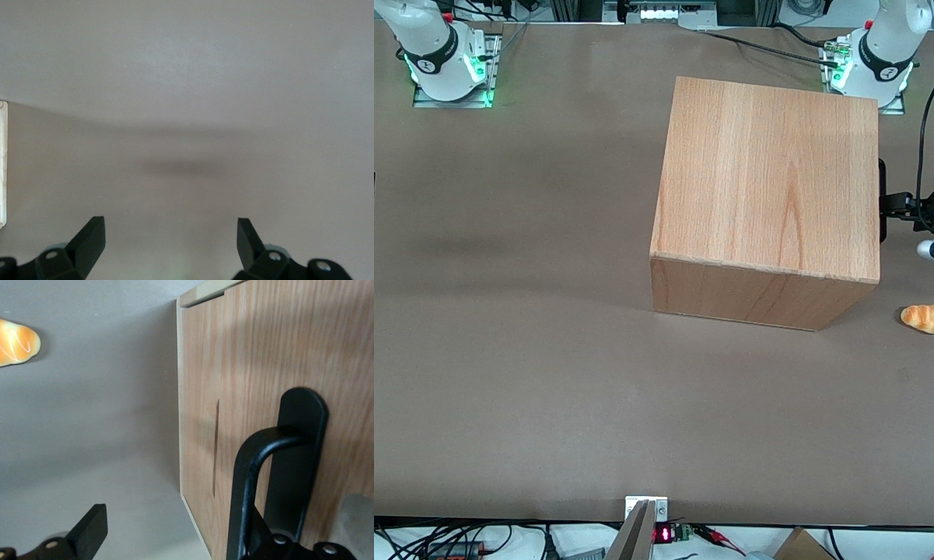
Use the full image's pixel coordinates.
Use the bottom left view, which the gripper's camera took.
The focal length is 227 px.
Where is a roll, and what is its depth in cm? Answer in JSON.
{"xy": [17, 341], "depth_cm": 25.5}
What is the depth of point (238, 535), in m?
0.127
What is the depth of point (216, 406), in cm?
23.4
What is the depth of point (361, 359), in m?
0.092
